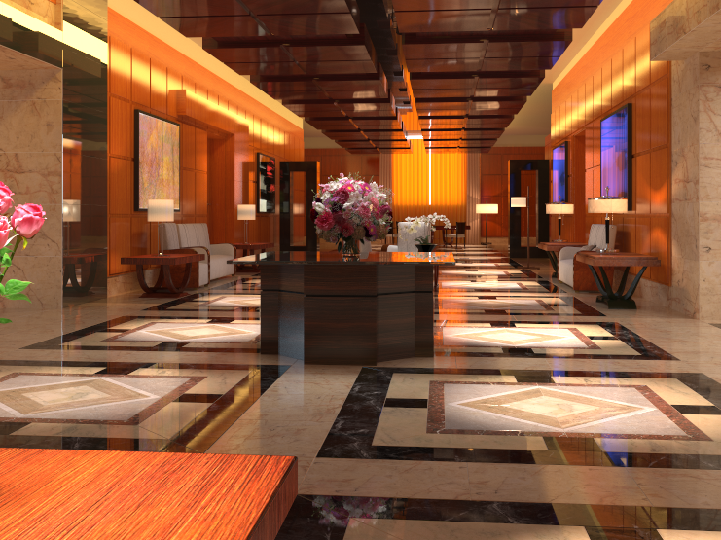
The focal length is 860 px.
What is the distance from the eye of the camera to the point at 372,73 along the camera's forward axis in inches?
548

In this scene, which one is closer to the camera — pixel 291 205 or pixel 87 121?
pixel 87 121

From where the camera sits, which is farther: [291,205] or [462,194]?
[462,194]

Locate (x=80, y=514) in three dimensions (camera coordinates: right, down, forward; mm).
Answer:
(-490, 426, 1531)

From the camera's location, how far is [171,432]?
426 centimetres

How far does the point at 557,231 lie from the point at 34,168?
40.7 ft

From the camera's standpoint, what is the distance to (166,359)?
6391 millimetres

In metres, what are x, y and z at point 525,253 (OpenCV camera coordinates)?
(4.18, -0.43, 21.88)

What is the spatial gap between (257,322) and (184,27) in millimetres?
3788

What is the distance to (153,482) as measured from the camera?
1.71m

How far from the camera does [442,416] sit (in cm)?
460

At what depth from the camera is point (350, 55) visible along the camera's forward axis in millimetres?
11788

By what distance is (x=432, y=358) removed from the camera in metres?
6.47

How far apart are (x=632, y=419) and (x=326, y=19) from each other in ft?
21.2

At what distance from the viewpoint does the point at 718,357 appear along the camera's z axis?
654 cm

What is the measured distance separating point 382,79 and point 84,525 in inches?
538

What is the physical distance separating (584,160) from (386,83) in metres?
4.28

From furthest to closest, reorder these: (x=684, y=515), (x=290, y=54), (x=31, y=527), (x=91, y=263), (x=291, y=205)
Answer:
(x=291, y=205) > (x=290, y=54) > (x=91, y=263) > (x=684, y=515) > (x=31, y=527)

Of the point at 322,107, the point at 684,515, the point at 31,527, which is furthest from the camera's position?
the point at 322,107

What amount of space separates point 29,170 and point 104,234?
1.50 m

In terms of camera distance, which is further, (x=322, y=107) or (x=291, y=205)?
(x=291, y=205)

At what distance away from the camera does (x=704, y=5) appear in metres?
7.32

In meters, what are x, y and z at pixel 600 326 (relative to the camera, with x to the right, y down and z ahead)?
(2.30, 0.54, 8.36)
